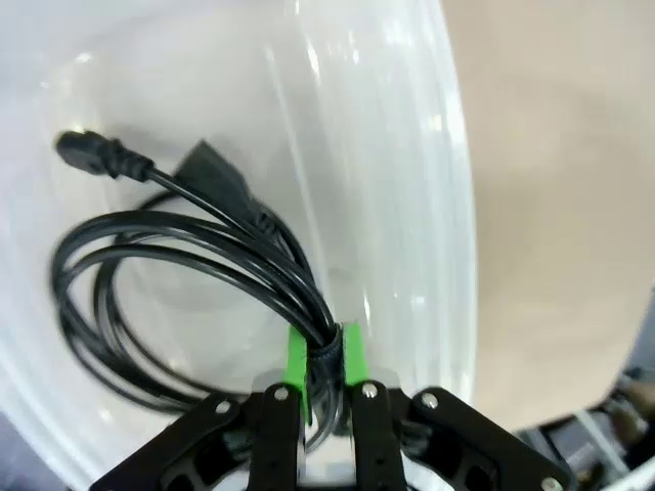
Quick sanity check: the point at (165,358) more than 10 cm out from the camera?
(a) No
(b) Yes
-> b
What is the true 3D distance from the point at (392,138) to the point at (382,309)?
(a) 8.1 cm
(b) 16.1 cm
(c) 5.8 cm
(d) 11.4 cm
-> d
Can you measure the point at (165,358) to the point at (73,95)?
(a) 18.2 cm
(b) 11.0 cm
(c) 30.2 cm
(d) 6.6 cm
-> a
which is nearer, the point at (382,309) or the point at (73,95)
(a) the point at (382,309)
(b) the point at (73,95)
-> b
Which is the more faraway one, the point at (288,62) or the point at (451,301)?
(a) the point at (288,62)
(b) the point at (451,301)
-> b
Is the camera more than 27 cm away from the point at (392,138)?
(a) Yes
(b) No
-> b
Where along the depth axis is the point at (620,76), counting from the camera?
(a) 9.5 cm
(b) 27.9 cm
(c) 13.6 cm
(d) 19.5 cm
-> d
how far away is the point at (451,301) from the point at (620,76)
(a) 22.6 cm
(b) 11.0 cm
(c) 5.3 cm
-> a
